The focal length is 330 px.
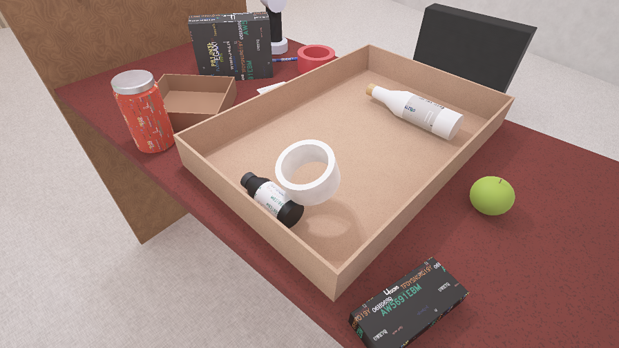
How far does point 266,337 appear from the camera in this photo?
3.572 feet

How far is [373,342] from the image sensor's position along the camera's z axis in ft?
1.285

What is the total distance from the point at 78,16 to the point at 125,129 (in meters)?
0.352

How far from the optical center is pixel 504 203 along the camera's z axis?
53.3 cm

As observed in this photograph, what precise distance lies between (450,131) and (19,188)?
1888 millimetres

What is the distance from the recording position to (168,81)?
836 millimetres

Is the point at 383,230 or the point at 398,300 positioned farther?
the point at 383,230

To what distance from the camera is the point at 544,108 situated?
214.2 centimetres

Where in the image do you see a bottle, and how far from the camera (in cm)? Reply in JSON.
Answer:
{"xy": [272, 199], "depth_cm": 52.9}

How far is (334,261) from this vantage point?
19.69 inches

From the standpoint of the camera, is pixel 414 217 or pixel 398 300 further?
pixel 414 217

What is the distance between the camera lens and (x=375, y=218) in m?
0.561

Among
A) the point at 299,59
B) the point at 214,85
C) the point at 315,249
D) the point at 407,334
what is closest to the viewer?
the point at 407,334

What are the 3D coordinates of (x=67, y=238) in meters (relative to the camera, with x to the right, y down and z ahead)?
(-1.005, 0.268, 1.356)

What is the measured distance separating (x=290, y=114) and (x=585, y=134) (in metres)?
2.040

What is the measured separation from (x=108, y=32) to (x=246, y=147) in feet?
1.853

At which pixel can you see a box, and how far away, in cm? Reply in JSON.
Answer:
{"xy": [233, 45], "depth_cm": 83.5}

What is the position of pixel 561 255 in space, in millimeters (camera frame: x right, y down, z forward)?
(399, 129, 518)

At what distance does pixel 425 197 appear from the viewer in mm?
559
